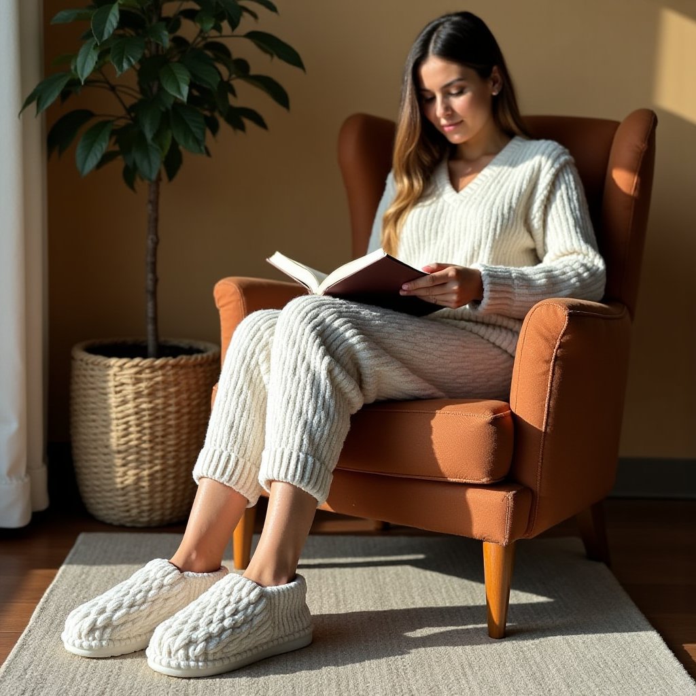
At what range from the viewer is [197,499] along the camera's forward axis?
1584 mm

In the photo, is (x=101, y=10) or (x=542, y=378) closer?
(x=542, y=378)

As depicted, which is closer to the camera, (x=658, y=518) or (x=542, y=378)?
(x=542, y=378)

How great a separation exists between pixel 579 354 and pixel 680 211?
1112mm

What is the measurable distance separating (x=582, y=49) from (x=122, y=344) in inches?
55.5

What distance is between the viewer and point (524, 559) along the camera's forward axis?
2072 mm

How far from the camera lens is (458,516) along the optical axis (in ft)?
5.31

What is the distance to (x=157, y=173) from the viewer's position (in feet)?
6.95

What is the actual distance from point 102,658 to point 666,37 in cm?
203

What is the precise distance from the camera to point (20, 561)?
1.97 meters

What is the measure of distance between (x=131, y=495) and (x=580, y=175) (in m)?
1.25

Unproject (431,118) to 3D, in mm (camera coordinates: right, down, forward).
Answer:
(177, -484, 2020)

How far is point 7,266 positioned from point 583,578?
4.57ft

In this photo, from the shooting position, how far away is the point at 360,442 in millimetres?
1680

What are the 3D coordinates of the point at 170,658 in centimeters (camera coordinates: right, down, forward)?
(-26, 46, 142)

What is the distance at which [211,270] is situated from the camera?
2.59m

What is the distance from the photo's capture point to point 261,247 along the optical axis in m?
2.59

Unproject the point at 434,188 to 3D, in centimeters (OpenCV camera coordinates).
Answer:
(19, -34, 206)

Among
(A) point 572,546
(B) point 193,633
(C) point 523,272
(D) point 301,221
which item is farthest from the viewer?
(D) point 301,221

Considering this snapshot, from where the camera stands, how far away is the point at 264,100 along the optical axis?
100.0 inches

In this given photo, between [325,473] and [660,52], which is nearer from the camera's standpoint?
[325,473]

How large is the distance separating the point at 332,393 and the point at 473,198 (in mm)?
639

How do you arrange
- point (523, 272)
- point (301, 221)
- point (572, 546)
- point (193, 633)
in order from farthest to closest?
1. point (301, 221)
2. point (572, 546)
3. point (523, 272)
4. point (193, 633)
